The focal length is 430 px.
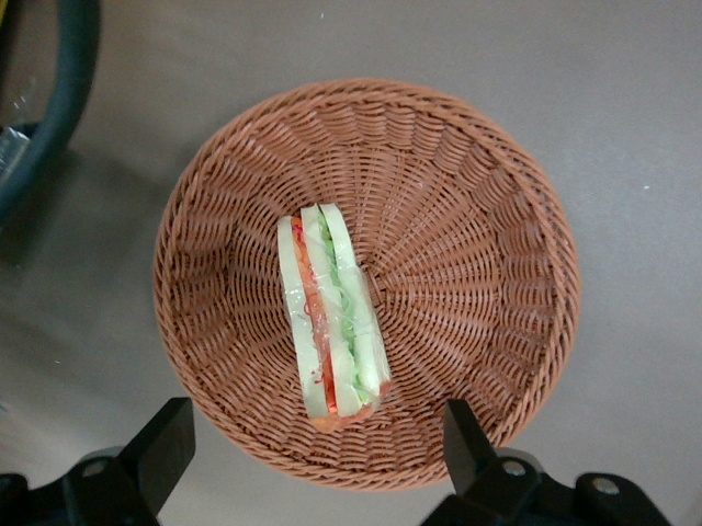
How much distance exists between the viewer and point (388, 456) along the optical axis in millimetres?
327

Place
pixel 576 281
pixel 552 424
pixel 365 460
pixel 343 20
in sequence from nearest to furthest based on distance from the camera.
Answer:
pixel 576 281
pixel 343 20
pixel 365 460
pixel 552 424

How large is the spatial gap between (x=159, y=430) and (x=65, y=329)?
33.2 centimetres

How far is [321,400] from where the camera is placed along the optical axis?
233 mm

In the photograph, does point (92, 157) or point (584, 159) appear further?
point (92, 157)

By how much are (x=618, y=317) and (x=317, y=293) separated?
0.781 feet

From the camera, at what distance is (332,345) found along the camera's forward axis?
0.24 meters

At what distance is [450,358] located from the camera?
13.10 inches

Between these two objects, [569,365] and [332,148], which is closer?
[332,148]

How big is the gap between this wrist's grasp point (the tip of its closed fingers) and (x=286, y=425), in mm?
196

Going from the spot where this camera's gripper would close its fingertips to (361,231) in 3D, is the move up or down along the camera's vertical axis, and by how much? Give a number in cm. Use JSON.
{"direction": "up", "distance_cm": 8.0}

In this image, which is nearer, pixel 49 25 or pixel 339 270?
pixel 339 270

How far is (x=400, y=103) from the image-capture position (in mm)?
261

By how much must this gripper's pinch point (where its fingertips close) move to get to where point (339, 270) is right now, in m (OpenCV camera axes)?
(0.003, -0.051, 0.112)

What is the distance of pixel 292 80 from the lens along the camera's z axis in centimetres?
31.9

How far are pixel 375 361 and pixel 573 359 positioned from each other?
0.19 metres

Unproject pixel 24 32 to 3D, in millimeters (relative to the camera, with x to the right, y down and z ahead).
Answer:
(-257, -185, 332)

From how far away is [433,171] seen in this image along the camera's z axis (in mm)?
310

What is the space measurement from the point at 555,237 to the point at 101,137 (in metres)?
0.35

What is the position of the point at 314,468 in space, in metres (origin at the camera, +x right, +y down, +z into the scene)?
(-0.030, 0.151, 0.321)

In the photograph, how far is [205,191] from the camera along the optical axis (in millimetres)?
296

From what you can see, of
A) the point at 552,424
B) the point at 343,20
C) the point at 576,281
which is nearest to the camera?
the point at 576,281

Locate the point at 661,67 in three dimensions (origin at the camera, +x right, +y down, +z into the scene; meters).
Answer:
(0.212, -0.139, 0.292)

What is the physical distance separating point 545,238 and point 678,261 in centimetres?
13.2

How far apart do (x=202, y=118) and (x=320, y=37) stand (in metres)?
0.11

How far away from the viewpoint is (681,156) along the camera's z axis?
301mm

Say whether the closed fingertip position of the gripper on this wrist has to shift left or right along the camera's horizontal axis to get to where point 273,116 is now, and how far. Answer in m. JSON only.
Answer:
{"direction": "left", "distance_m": 0.039}
